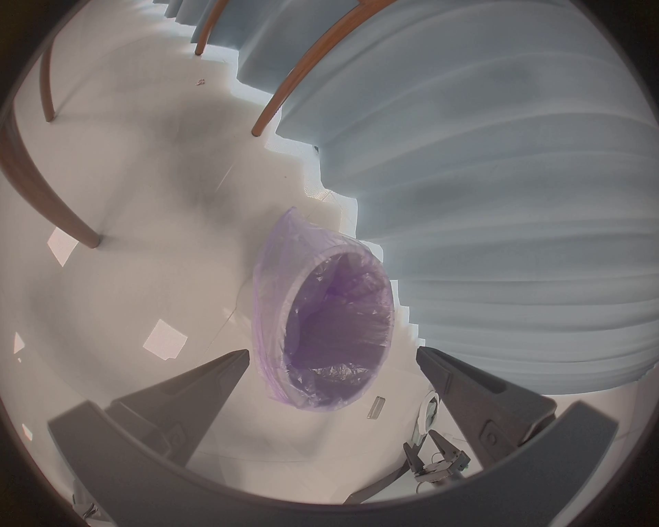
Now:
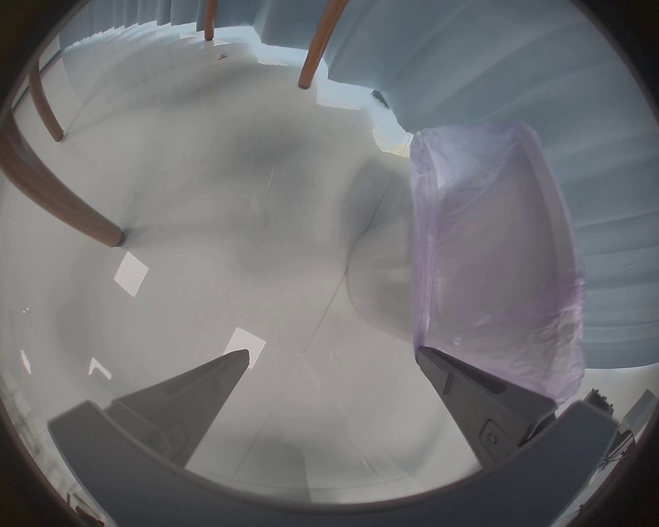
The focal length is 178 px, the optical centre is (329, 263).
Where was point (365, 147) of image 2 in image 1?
[287, 197]
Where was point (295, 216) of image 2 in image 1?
[219, 247]
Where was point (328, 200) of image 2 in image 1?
[246, 238]
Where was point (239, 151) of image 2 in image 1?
[189, 190]
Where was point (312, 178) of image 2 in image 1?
[238, 220]
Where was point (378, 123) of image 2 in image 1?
[307, 175]
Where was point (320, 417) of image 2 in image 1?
hidden
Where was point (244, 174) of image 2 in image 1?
[189, 210]
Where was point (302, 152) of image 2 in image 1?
[236, 197]
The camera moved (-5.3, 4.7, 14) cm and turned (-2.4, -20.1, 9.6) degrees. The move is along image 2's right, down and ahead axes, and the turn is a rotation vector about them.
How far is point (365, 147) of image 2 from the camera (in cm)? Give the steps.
In image 1: (287, 197)
Lens distortion: too large to triangulate
Depth ≈ 31.5 cm
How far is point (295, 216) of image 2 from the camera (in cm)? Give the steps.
In image 1: (219, 247)
Lens distortion: too large to triangulate
Depth ≈ 24.7 cm
